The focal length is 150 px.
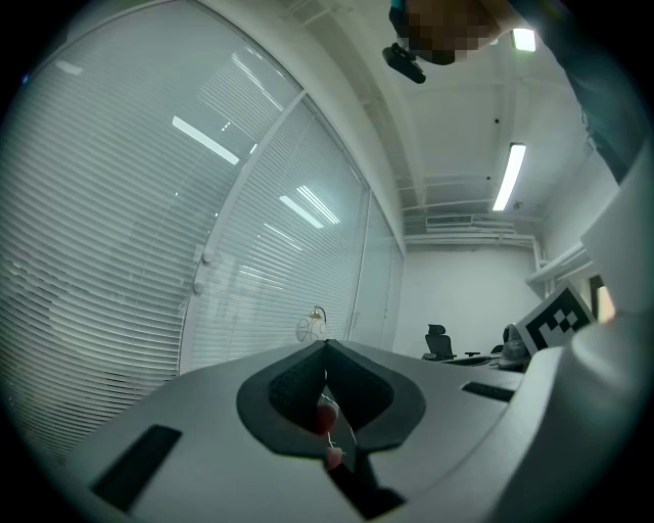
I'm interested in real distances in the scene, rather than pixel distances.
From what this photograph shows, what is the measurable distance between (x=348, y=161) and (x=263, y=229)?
107.8 centimetres

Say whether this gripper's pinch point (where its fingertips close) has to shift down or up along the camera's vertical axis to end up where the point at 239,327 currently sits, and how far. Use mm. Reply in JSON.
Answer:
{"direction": "down", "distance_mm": 195}

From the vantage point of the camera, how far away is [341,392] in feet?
0.270

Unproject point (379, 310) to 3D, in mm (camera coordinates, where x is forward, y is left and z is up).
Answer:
(1767, -638, -589)

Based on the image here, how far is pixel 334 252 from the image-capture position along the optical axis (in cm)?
101.4

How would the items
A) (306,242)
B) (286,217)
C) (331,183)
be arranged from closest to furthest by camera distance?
(286,217) → (306,242) → (331,183)

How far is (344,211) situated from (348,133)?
2.638 feet

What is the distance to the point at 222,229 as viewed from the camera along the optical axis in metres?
0.451

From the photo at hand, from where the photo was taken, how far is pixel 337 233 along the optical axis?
1.047m

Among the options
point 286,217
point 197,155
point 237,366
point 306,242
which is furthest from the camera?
point 306,242

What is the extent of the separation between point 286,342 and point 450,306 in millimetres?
3130

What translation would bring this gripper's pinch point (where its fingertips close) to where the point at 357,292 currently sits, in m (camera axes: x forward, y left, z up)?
(1.159, -0.246, -0.210)

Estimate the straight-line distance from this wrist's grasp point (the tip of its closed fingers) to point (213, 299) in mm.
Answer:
515

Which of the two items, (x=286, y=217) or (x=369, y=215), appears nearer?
(x=286, y=217)

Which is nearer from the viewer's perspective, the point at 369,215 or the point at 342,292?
the point at 342,292

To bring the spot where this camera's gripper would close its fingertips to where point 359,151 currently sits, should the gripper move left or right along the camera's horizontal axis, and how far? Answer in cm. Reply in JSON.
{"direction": "right", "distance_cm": 30.9}

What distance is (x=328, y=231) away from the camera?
96.4 centimetres

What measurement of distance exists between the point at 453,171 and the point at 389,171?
43.85 inches

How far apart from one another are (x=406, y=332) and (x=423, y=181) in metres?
2.822

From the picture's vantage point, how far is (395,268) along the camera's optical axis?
96.11 inches

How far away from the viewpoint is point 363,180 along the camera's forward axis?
4.690 feet

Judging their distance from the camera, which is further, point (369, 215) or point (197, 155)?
point (369, 215)

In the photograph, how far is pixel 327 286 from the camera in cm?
95.0

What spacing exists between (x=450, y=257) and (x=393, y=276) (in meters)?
1.574

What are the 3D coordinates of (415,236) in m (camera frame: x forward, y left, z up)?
(2.858, -1.794, 0.510)

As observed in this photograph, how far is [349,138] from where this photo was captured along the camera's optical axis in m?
1.174

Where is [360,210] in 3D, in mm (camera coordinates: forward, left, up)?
(1348, -303, 462)
